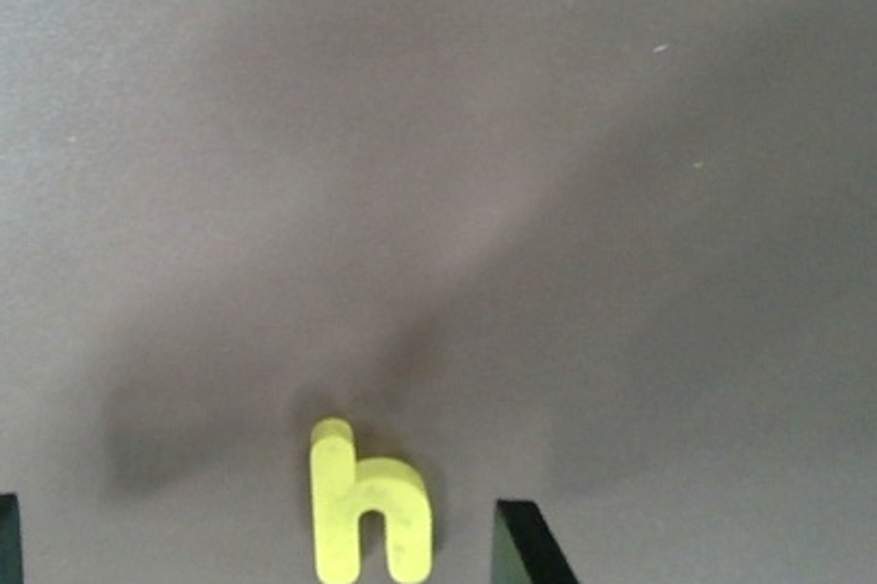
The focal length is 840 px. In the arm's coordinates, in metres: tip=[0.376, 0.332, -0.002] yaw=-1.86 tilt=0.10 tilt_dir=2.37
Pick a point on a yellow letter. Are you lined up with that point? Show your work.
Yellow letter: pixel (350, 485)
Going straight down, the gripper lands at: (269, 499)
Offset right in the image ≈ 0.016 m
Offset up in the image ≈ 0.008 m
Image right, in the arm's axes = (cos(yaw), sin(yaw)) = (cos(-1.86), sin(-1.86)) = (-0.285, -0.958)
Image up, in the arm's axes = (-sin(yaw), cos(yaw)) = (0.958, -0.285)
Move = offset right · image right + offset up · image up = 0.016 · (-0.285, -0.958) + 0.008 · (0.958, -0.285) = (0.003, -0.018) m
Target = tip + move = (0.376, 0.332) + (0.003, -0.018) = (0.379, 0.314) m
Distance to move = √(0.003² + (-0.018)²) = 0.018 m
Lined up (within 0.02 m)? 0.018 < 0.02, so yes
